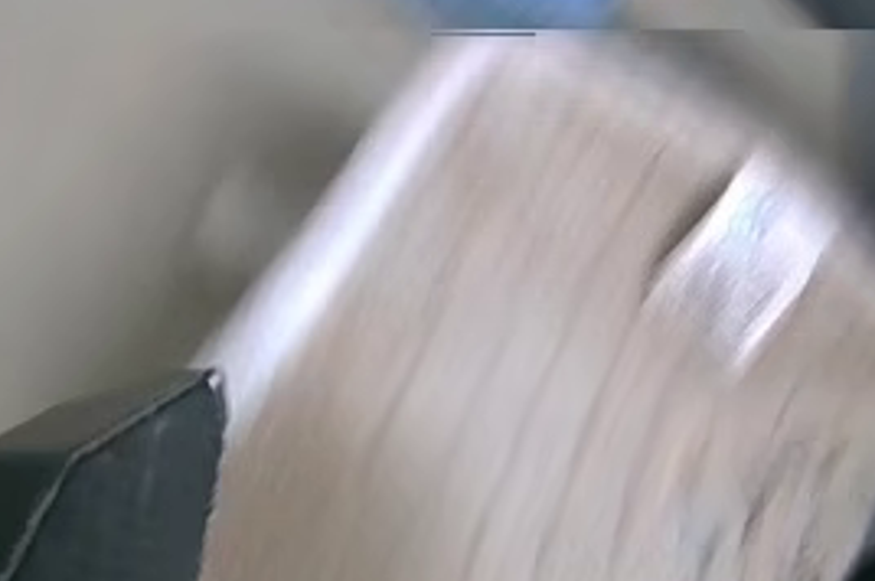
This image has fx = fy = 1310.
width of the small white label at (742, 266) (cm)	2.5
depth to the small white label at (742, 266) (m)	0.249
